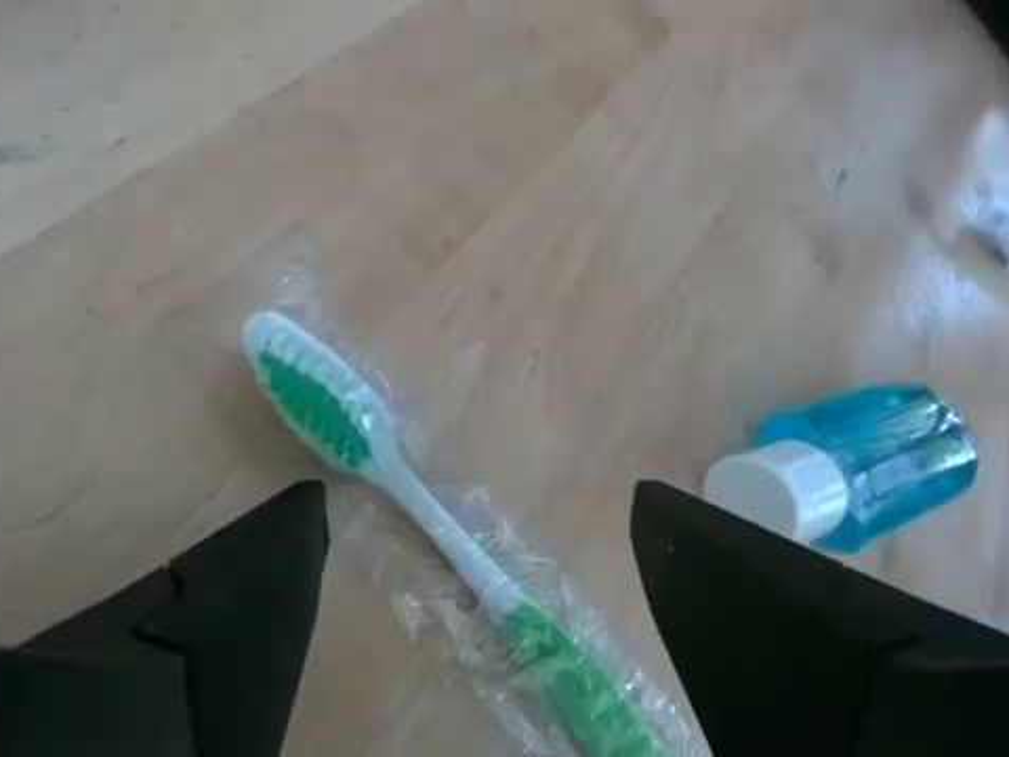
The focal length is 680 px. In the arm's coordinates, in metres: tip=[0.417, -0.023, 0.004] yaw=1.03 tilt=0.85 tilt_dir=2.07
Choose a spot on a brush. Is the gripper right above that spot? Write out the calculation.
Brush: at (417, 495)
Where the gripper would land: (436, 514)
Gap right in the picture ≈ -0.003 m
Gap up in the picture ≈ 0.004 m
Picture right, in the arm's axes = (cos(yaw), sin(yaw)) = (cos(1.03), sin(1.03)) = (0.515, 0.857)
Picture up, in the arm's axes = (-sin(yaw), cos(yaw)) = (-0.857, 0.515)
Move = gap right * picture right + gap up * picture up = -0.003 * (0.515, 0.857) + 0.004 * (-0.857, 0.515) = (-0.005, -0.001) m
Target = tip + move = (0.417, -0.023) + (-0.005, -0.001) = (0.412, -0.024) m
Length of the move = sqrt((-0.005)^2 + (-0.001)^2) = 0.005 m
Lined up (within 0.02 m)? 0.005 < 0.02, so yes
